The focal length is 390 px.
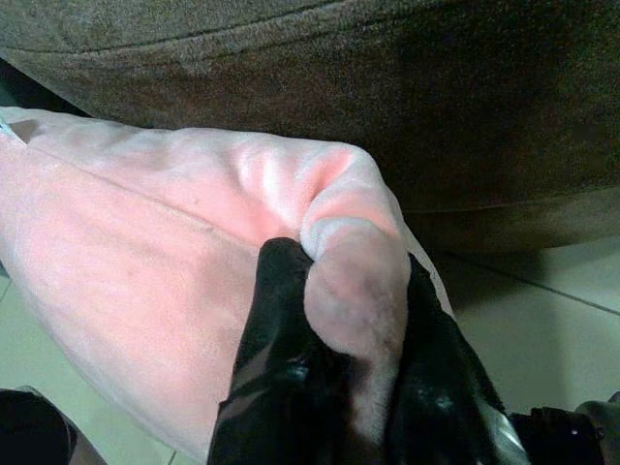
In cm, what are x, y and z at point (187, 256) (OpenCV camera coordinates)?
(-3.6, 0.8, 11.3)

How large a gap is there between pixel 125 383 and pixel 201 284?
40 millimetres

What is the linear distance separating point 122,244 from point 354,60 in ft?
0.32

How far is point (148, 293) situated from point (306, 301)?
0.233 ft

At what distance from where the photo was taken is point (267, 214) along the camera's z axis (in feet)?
0.36

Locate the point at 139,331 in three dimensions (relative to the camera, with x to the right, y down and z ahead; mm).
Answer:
(-49, 29, 112)

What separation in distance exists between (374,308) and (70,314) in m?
0.12

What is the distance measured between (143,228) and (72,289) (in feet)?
0.11

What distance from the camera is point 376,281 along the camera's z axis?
0.198ft

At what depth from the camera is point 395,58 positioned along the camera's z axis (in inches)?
5.34

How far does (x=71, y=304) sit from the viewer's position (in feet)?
0.43

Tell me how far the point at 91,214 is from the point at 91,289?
0.093 feet

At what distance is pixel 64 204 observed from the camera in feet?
0.49

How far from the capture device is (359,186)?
92 mm

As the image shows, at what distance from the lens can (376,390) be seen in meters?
0.06

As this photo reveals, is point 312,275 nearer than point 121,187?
Yes

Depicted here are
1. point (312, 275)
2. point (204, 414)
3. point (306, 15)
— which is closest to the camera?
point (312, 275)

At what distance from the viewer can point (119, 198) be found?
0.14 metres

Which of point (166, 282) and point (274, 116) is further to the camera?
point (274, 116)

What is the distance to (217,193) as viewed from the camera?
0.12m

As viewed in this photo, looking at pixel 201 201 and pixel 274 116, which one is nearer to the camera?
pixel 201 201

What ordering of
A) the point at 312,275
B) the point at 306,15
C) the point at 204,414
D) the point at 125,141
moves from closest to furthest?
the point at 312,275 → the point at 204,414 → the point at 306,15 → the point at 125,141

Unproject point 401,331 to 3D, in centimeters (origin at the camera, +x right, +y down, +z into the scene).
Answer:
(1.4, 1.6, 6.1)
